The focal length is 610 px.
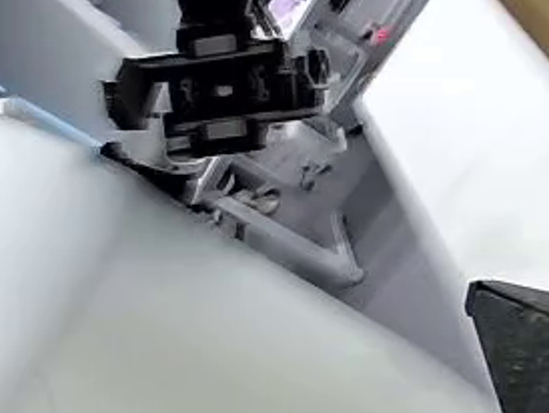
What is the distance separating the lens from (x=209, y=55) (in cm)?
28.2

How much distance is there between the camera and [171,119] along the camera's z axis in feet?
0.936

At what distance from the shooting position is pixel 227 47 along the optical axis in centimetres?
28.2

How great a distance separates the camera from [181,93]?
0.284m

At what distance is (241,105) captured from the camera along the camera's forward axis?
289 millimetres

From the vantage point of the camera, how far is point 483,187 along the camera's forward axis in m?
0.461

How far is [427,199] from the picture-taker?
0.529 meters

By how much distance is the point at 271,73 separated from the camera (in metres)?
0.288

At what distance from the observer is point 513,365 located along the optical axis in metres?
0.090
